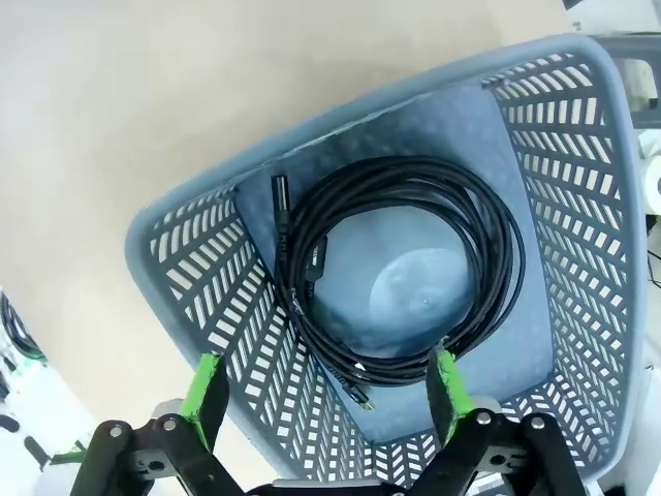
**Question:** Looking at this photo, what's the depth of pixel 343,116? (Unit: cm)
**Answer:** About 12.1 centimetres.

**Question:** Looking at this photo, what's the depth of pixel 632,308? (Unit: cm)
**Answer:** About 15.0 centimetres.

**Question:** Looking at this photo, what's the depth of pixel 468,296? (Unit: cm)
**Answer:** About 27.9 centimetres.

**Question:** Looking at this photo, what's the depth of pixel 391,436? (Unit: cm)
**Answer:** About 33.6 centimetres.

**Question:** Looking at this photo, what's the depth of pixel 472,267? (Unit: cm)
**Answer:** About 26.9 centimetres.

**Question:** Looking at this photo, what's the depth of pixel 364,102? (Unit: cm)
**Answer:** About 11.9 centimetres.

